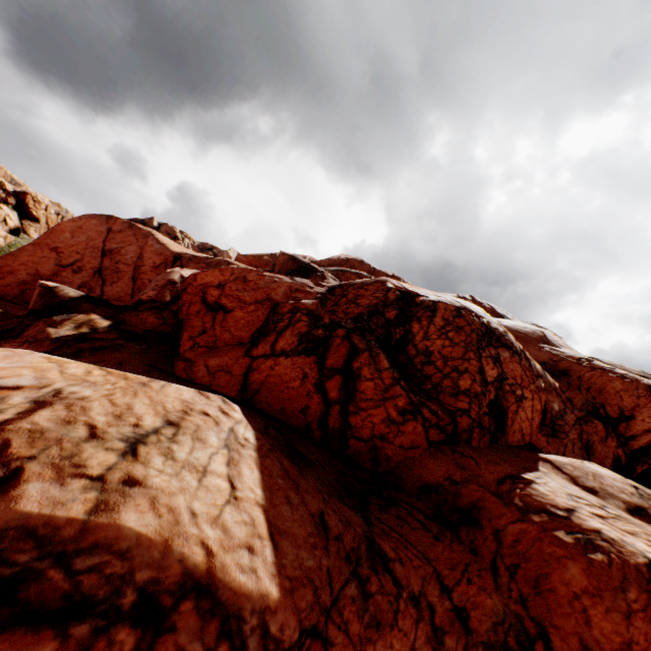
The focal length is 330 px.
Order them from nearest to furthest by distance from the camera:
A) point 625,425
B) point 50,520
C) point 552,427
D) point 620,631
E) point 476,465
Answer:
1. point 50,520
2. point 620,631
3. point 476,465
4. point 552,427
5. point 625,425

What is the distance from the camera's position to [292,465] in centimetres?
764

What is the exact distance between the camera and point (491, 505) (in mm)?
9672

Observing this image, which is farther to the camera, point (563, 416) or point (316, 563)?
point (563, 416)

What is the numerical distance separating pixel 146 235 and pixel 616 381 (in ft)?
118

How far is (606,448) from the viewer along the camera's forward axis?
17.8 metres

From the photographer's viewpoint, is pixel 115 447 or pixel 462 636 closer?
pixel 115 447

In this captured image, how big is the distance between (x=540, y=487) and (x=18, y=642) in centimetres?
1201

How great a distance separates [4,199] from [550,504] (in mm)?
69415

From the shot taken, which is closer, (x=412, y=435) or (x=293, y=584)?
(x=293, y=584)

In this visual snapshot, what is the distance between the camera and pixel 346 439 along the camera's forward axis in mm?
11867

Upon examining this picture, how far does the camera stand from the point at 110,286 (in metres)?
25.8

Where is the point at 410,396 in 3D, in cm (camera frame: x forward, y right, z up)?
(1216, 317, -264)

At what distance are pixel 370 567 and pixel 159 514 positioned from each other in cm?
480

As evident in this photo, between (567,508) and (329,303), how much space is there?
1070 centimetres

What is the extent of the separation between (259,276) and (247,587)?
12.2 metres

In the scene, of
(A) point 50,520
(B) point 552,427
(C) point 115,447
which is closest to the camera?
(A) point 50,520

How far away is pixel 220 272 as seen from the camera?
49.6 ft

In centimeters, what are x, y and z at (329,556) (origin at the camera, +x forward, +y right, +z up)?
(621, 7, -442)

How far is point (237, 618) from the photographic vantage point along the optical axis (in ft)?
15.1

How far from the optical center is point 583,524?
8781 millimetres

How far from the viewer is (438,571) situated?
319 inches

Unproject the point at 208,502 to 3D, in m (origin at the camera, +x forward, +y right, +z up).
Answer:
(5.32, -1.92, -2.90)
